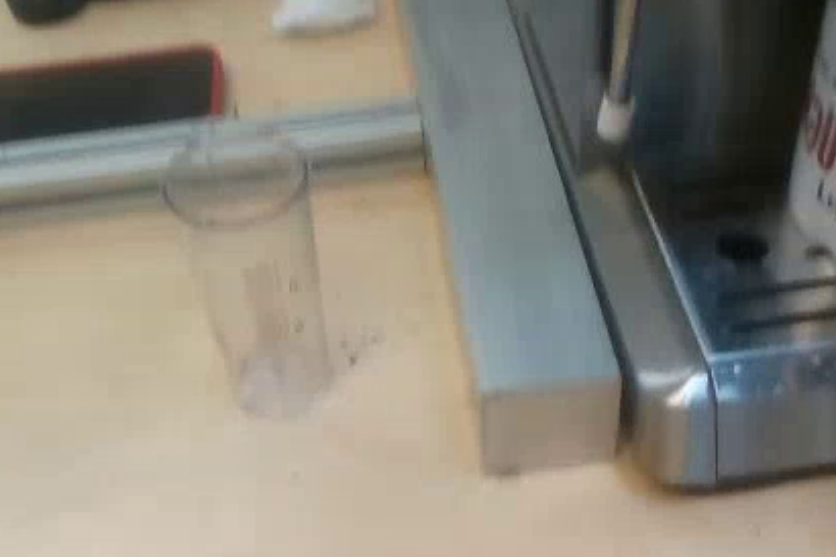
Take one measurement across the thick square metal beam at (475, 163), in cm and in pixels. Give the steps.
Actual span ≈ 5.0 cm
Opposite edges: (432, 172), (551, 150)
Span in the image = √((551 - 432)² + (172 - 150)²) = 121 px
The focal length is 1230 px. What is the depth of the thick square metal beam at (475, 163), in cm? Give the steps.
Distance from the camera = focal length · actual span / span in the image = 1230 · 5.0 / 121 = 50.8 cm
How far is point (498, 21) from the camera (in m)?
0.592
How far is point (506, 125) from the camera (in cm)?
53.5
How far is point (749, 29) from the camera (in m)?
0.462
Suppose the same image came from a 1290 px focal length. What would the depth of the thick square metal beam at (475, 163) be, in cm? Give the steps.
Distance from the camera = focal length · actual span / span in the image = 1290 · 5.0 / 121 = 53.3 cm
